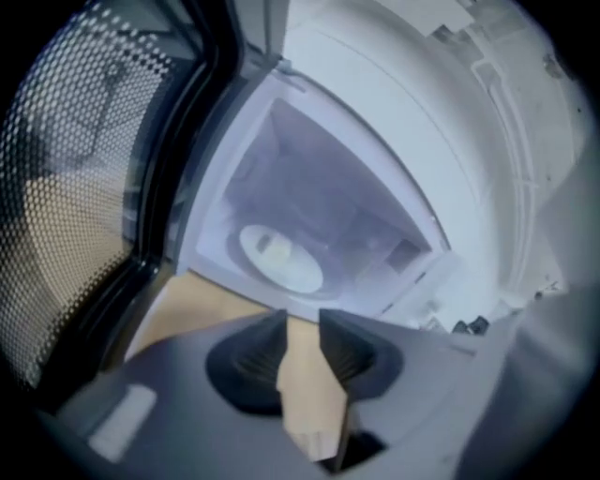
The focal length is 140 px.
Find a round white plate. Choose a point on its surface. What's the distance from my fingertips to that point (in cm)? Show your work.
Where the fingertips would meet: pixel (311, 304), depth ≈ 11.0 cm
Round white plate: pixel (278, 259), depth ≈ 20.0 cm
Ahead = object depth − fingertip depth = 20.0 − 11.0 = 9.0 cm
Right of the fingertips ≈ -4.0 cm
Down from the fingertips ≈ -2.5 cm
Total distance = √(ahead² + right² + down²) = √(9.0² + (-4.0)² + (-2.5)²) = 10.2 cm
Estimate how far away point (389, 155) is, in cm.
11.6
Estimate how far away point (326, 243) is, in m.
0.442
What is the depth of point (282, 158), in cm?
33.1
